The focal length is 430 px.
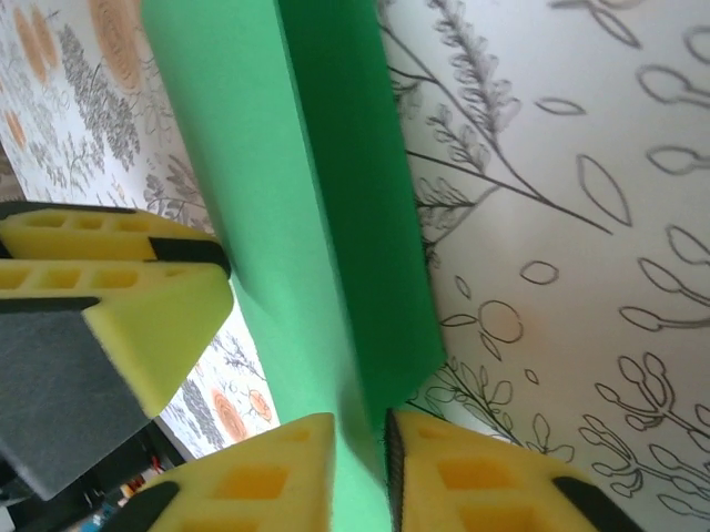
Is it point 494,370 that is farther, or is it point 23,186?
point 23,186

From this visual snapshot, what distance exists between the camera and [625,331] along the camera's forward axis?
0.065 meters

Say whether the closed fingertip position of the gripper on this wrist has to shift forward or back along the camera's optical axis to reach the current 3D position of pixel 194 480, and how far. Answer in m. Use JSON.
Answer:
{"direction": "back", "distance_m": 0.030}

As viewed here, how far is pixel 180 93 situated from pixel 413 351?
10.1cm

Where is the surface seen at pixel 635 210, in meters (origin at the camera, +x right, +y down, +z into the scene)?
(0.038, -0.008, 0.058)

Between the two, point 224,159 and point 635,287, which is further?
point 224,159

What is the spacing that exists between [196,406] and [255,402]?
11.4cm

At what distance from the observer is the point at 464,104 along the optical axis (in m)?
0.071

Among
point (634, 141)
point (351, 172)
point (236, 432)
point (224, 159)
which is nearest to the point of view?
point (634, 141)

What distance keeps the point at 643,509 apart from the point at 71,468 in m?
0.128

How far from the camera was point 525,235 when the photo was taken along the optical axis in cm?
7.1

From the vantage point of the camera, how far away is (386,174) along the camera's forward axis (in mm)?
82

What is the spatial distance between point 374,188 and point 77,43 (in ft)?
0.638

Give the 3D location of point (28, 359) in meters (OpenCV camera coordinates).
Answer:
(-0.072, 0.021, 0.093)

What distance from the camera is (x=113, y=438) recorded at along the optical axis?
11.0cm

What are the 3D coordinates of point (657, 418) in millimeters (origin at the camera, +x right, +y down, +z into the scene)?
(47, 24, 67)

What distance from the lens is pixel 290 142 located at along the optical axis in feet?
0.258

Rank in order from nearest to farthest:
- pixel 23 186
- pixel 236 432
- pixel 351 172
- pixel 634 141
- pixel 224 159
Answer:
pixel 634 141 < pixel 351 172 < pixel 224 159 < pixel 236 432 < pixel 23 186

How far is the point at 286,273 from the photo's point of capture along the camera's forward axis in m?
0.102

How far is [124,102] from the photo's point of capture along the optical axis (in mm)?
179

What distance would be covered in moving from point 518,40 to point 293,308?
0.242ft

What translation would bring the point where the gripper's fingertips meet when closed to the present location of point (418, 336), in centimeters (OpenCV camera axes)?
(1.2, -2.1, -0.2)

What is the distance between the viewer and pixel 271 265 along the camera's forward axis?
0.109m

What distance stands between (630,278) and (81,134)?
283mm

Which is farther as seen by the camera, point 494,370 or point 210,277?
point 210,277

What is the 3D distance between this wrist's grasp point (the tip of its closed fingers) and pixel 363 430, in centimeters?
0.0

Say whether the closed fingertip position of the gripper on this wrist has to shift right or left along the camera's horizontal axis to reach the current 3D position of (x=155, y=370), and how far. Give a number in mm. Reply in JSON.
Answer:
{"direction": "left", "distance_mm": 52}
